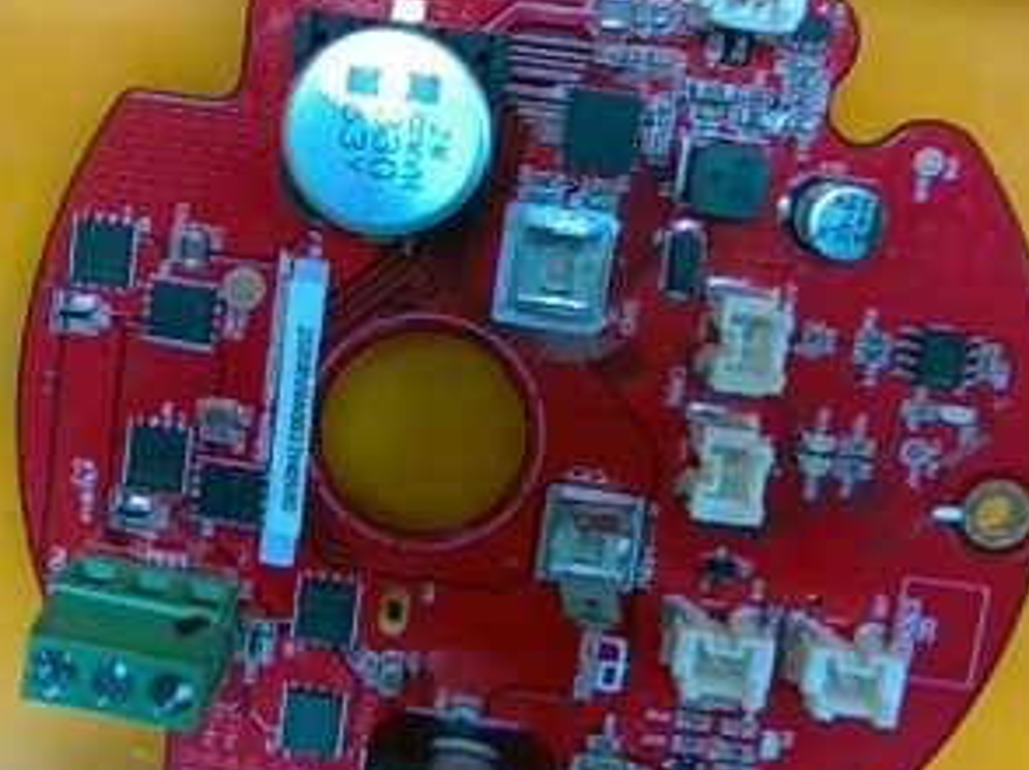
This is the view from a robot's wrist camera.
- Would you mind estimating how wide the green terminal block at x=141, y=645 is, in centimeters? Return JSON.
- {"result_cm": 1.6}
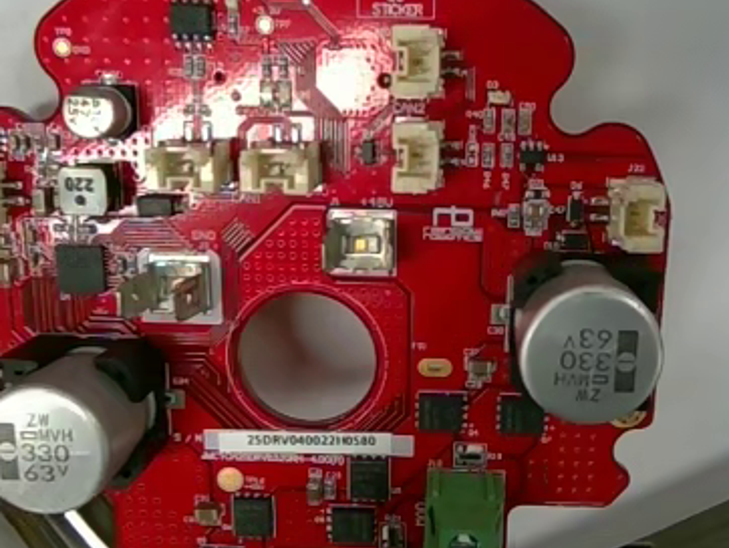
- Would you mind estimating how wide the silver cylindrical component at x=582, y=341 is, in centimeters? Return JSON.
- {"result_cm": 1.9}
